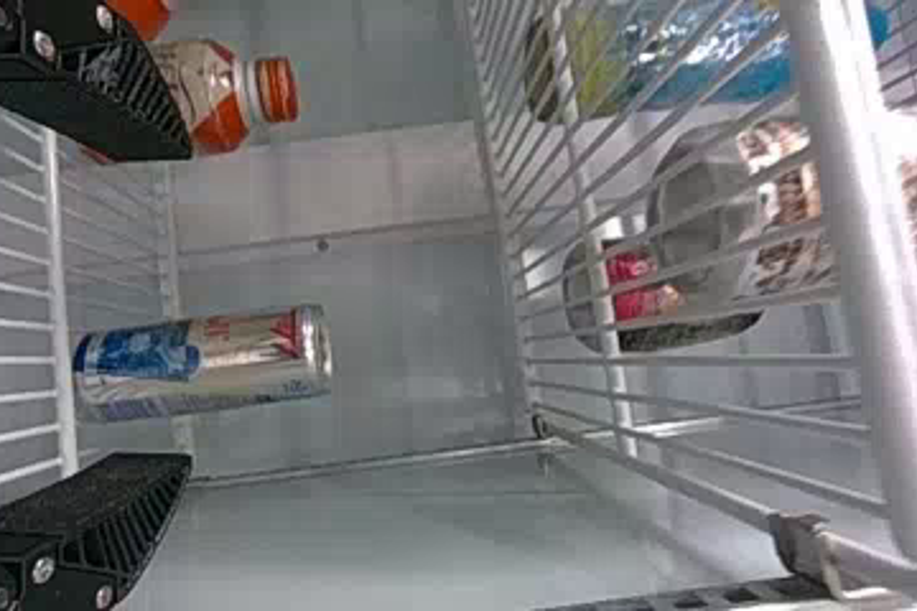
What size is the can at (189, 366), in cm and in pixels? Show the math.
Real span ≈ 13.5 cm
Edges: (74, 381), (330, 349)
Span in the image = √((330 − 74)² + (381 − 349)²) = 258 px
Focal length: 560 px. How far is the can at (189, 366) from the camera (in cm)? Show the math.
Depth = focal length × real span ÷ span in the image = 560 × 13.5 ÷ 258 = 29.3 cm
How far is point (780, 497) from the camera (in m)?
0.23
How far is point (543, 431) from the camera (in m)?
0.42
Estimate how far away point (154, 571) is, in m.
0.24
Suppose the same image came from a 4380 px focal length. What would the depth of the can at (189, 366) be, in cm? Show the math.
Depth = focal length × real span ÷ span in the image = 4380 × 13.5 ÷ 258 = 229.2 cm
